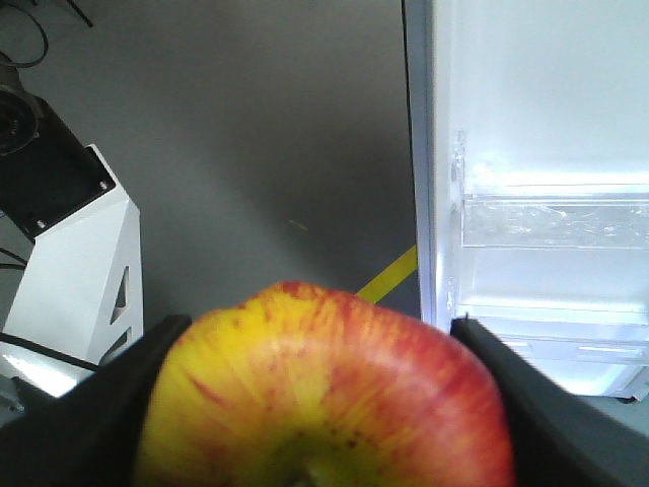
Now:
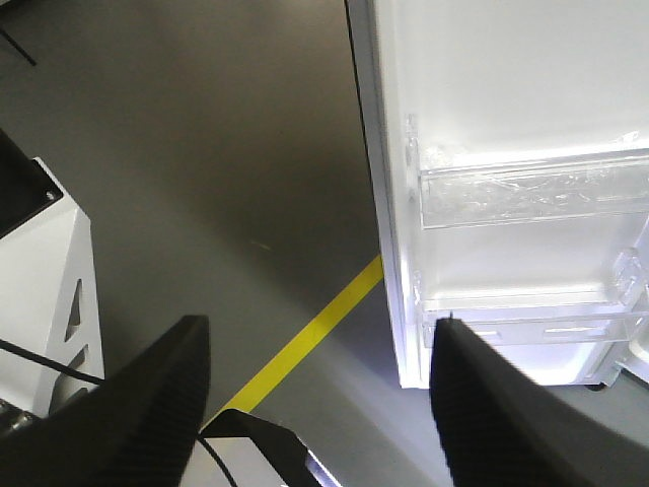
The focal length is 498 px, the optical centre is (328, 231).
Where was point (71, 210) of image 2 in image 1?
[122, 201]
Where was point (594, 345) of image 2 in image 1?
[626, 366]
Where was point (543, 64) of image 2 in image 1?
[604, 91]
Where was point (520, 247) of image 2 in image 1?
[562, 264]
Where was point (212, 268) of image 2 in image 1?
[250, 243]
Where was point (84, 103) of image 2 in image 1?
[136, 68]
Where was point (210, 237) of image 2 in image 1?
[250, 213]
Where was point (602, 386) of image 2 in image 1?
[633, 399]
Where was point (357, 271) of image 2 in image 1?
[392, 259]
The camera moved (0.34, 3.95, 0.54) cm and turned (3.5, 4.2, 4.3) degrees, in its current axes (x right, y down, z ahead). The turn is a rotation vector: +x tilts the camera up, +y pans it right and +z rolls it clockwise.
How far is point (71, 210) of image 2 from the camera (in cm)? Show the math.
In image 1: (122, 201)
Lens distortion: small
Corrected for the turn = (122, 201) rotated by (-3.5, -4.2, -4.3) degrees = (77, 248)
Parallax in y = 248 - 210 = 38 px
Pixels from centre = 248 - 231 = 17 px
Depth = (focal length * move down - pixels from centre * move ahead) / parallax = (498 * 3.95 - 17 * 0.54) / 38 = (1967.1 - 9.18) / 38 = 1957.92 / 38 = 51.5 cm
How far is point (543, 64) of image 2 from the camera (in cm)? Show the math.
In image 1: (604, 91)
Lens distortion: small
Corrected for the turn = (604, 91) rotated by (-3.5, -4.2, -4.3) degrees = (545, 110)
Parallax in y = 110 - 64 = 46 px
Pixels from centre = 110 - 231 = -121 px
Depth = (focal length * move down - pixels from centre * move ahead) / parallax = (498 * 3.95 - (-121) * 0.54) / 46 = (1967.1 - (-65.34)) / 46 = 2032.44 / 46 = 44.2 cm
